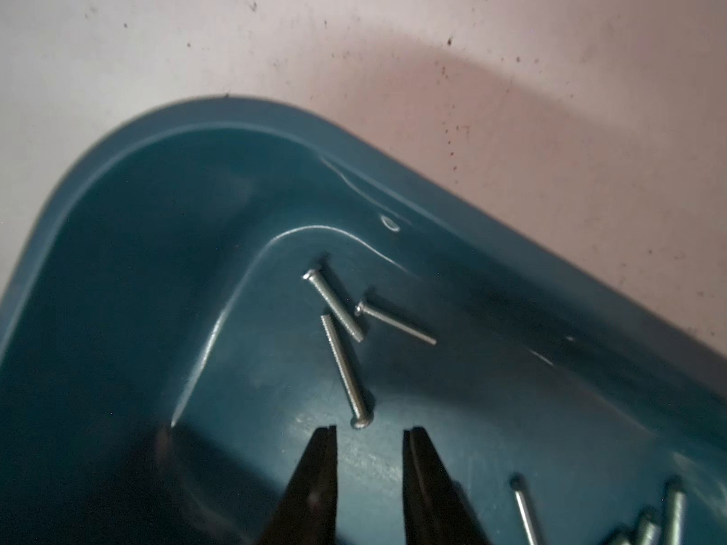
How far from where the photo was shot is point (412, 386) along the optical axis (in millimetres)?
121

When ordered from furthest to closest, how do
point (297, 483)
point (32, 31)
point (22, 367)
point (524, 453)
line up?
point (32, 31) > point (524, 453) > point (22, 367) > point (297, 483)

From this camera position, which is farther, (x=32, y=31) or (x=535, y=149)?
(x=32, y=31)

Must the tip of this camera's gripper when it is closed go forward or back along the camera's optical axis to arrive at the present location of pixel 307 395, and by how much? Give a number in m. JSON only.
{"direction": "forward", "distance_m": 0.034}

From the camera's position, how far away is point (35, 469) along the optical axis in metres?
0.105

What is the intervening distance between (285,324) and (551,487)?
0.395 ft

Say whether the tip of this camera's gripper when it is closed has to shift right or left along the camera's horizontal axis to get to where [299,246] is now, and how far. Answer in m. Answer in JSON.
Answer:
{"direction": "left", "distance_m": 0.031}

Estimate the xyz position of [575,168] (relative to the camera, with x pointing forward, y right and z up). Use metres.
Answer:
(0.108, 0.078, 0.036)

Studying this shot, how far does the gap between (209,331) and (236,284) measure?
0.91 inches

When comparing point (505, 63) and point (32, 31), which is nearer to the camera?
point (505, 63)

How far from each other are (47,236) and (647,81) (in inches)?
7.40

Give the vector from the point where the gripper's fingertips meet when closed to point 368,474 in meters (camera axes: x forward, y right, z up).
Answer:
(0.031, -0.004, -0.027)

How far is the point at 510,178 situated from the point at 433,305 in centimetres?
5.3

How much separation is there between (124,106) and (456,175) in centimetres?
14.2

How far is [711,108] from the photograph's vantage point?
10.0cm

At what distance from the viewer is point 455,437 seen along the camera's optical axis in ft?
0.391

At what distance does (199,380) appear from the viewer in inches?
5.37

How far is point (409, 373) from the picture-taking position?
12.1 centimetres

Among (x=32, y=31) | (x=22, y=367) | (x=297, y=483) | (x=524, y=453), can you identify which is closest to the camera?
(x=297, y=483)

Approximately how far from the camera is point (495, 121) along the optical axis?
0.111m

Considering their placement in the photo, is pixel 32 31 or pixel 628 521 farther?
pixel 32 31

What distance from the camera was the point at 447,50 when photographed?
11.3 cm

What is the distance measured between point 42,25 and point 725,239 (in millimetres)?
283

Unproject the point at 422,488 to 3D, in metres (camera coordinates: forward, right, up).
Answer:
(0.075, 0.015, -0.050)

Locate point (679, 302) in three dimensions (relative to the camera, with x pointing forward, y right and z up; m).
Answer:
(0.104, 0.114, -0.010)

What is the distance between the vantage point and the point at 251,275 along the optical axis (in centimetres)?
12.9

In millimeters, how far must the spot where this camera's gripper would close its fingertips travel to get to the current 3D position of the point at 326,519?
35
